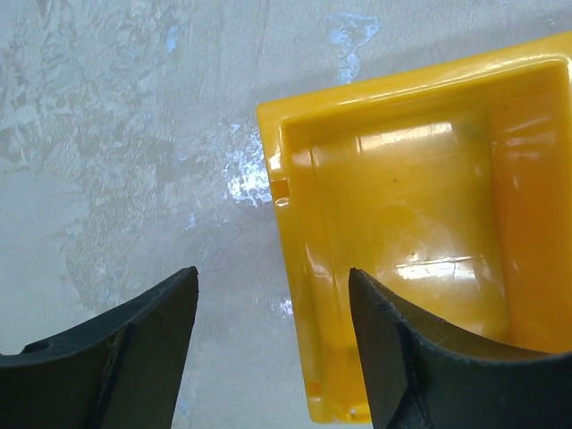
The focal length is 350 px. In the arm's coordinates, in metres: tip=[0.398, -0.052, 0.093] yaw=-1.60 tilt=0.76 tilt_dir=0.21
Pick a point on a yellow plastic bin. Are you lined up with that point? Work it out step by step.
Yellow plastic bin: at (424, 179)
Spot straight below the gripper: (303, 242)
Offset right in the picture ≈ 0.072 m
Offset up in the picture ≈ 0.040 m
Picture right, in the arm's axes = (cos(yaw), sin(yaw)) = (cos(-1.60), sin(-1.60)) = (-0.029, -1.000)
Picture up, in the arm's axes = (-sin(yaw), cos(yaw)) = (1.000, -0.029)
Move = offset right · picture right + offset up · picture up = 0.072 · (-0.029, -1.000) + 0.040 · (1.000, -0.029) = (0.038, -0.073) m
Target = tip + move = (0.398, -0.052) + (0.038, -0.073) = (0.436, -0.125) m
Distance to move = √(0.038² + (-0.073)²) = 0.082 m
Lined up (within 0.02 m)? 0.082 ≥ 0.02, so no
